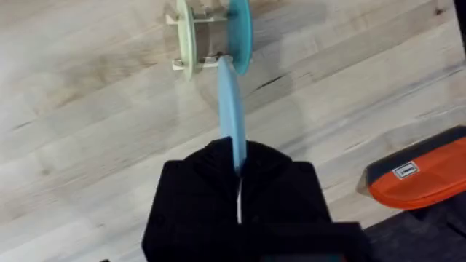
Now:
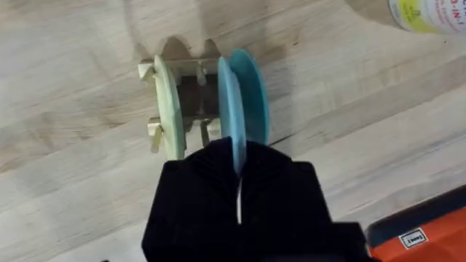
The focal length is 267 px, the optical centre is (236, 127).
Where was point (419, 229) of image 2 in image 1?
[411, 162]
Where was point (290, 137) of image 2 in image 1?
[282, 77]
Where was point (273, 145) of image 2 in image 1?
[270, 84]
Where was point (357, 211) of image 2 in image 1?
[353, 151]
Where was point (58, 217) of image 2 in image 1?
[105, 143]
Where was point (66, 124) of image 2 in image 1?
[116, 64]
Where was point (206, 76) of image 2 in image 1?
[214, 24]
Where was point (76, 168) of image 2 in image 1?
[120, 100]
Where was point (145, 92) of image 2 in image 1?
[171, 38]
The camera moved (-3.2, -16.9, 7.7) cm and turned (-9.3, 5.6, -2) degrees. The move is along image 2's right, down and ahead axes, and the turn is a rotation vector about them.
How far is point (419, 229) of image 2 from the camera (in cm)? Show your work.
Same point in image 1: (411, 162)
Lens distortion: small
Corrected for the turn = (411, 162) rotated by (9.3, -5.6, 2) degrees = (374, 123)
Disparity in y = 123 - 229 = -106 px
Pixels from centre = 123 - 127 = -4 px
Depth = (focal length * move down - pixels from centre * move ahead) / disparity = (267 * (-16.9) - (-4) * 7.7) / (-106) = (-4512.3 - (-30.8)) / (-106) = -4481.5 / (-106) = 42.3 cm
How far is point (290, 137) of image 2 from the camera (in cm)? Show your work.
Same point in image 1: (282, 77)
Lens distortion: small
Corrected for the turn = (282, 77) rotated by (9.3, -5.6, 2) degrees = (259, 33)
Disparity in y = 33 - 137 = -104 px
Pixels from centre = 33 - 127 = -94 px
Depth = (focal length * move down - pixels from centre * move ahead) / disparity = (267 * (-16.9) - (-94) * 7.7) / (-104) = (-4512.3 - (-723.8)) / (-104) = -3788.5 / (-104) = 36.4 cm
